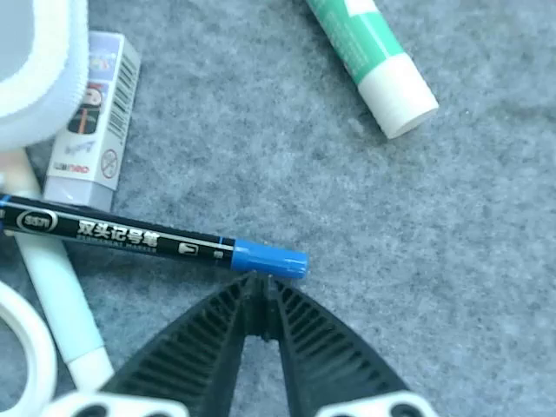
* **the marker located at (148, 237) distance to camera (inches):** 4.7
* **sensor-to-eraser located at (91, 122) distance (inches):** 5.0
* **the surface at (208, 308) compared to the green glue stick located at (374, 53), nearer:** surface at (208, 308)
* **the pale blue pen located at (51, 286) distance to camera (inches):** 5.0
* **Euclidean distance the pale blue pen located at (51, 286) to the green glue stick located at (374, 53) (inches):** 5.1
* **the surface at (186, 391) depth value (inches):** 3.2
* **measured depth of the surface at (116, 235) (inches):** 4.7
